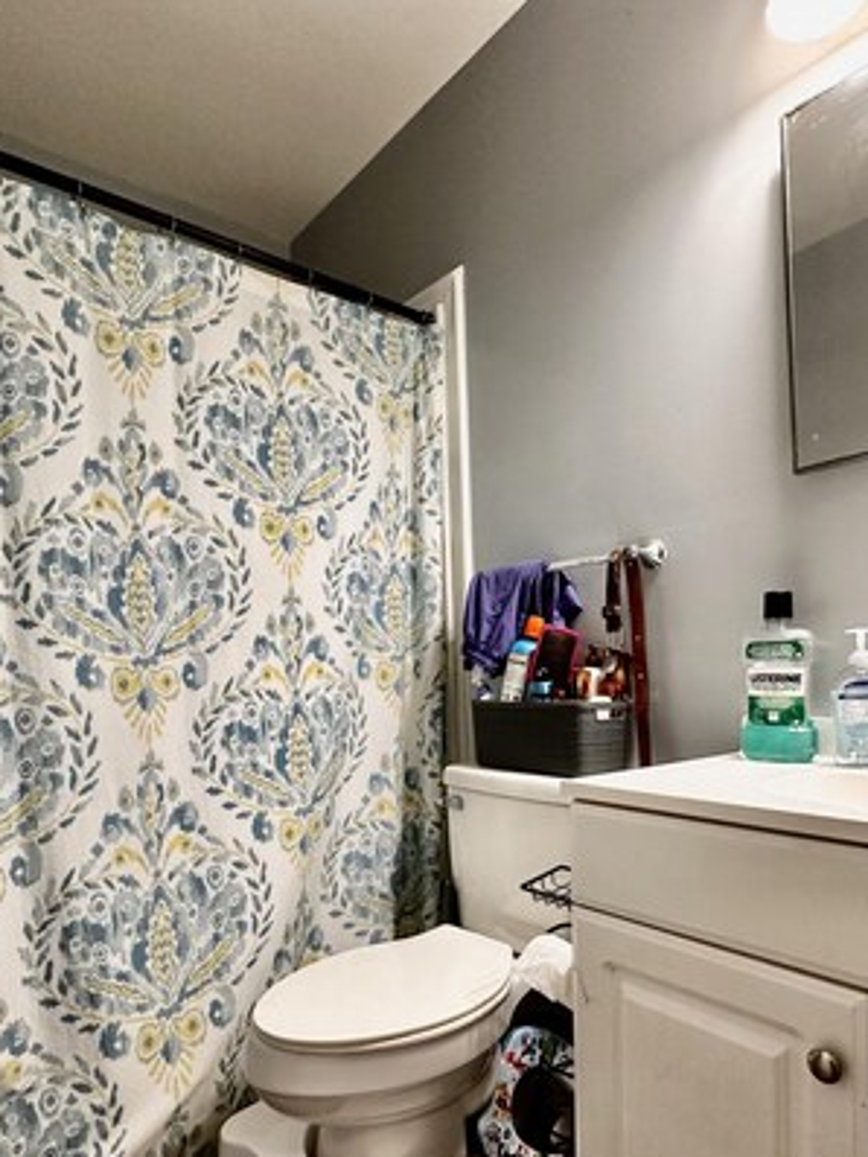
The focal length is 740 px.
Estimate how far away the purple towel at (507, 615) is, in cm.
155.1
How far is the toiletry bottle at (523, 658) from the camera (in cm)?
146.4
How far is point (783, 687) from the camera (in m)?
1.11
